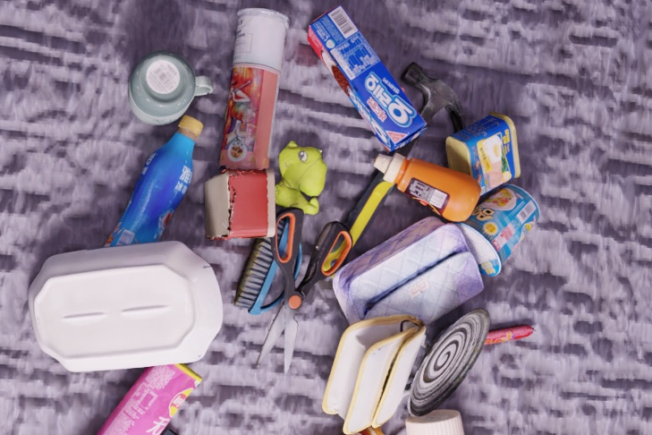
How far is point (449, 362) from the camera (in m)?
1.129
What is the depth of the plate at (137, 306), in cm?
104.1
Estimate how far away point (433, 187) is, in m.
1.095
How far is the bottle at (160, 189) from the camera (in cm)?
108.8
